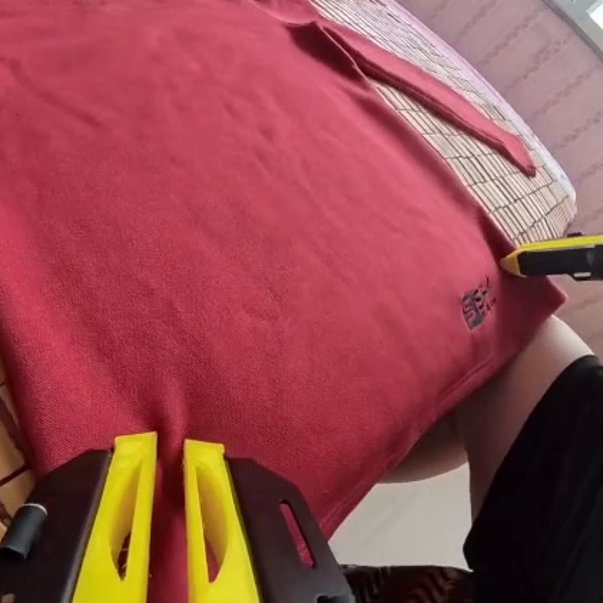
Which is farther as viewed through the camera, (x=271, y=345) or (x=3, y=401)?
(x=271, y=345)

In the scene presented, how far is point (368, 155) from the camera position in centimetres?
38.0

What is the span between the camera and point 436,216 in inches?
15.30

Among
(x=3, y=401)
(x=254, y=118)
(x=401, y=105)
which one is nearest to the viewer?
(x=3, y=401)

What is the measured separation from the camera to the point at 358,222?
31.5 cm

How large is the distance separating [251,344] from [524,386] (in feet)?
0.962

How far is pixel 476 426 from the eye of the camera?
0.399 metres

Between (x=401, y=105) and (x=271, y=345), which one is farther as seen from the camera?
(x=401, y=105)

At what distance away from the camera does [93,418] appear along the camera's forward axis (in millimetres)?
152

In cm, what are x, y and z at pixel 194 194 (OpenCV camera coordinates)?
(-6.3, -6.9, 24.9)

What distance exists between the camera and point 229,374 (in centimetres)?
19.9

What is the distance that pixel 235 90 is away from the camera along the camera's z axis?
0.335 meters

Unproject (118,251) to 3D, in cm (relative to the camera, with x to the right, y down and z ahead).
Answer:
(-9.3, -3.0, 20.1)

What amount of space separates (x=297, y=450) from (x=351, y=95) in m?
0.397

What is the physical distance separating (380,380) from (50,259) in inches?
7.92

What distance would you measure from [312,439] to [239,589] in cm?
14.7

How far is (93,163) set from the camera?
225 millimetres

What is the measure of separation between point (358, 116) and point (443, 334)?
24.5 centimetres

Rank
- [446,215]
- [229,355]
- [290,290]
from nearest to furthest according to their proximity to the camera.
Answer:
[229,355]
[290,290]
[446,215]

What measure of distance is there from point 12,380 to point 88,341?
0.040 meters

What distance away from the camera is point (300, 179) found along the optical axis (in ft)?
1.006

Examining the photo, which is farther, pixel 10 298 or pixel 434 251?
pixel 434 251

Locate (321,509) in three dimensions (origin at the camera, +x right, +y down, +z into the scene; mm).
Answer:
(15, 108, 199)
